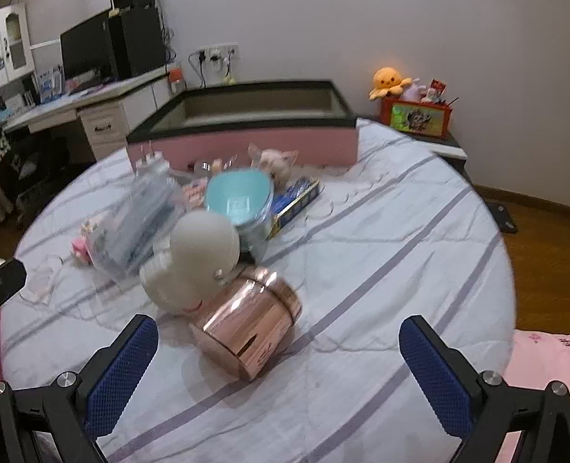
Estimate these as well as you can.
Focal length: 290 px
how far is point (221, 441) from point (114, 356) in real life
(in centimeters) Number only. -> 8.5
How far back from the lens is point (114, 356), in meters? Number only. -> 0.072
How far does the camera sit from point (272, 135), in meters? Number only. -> 0.302
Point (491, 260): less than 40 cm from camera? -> yes
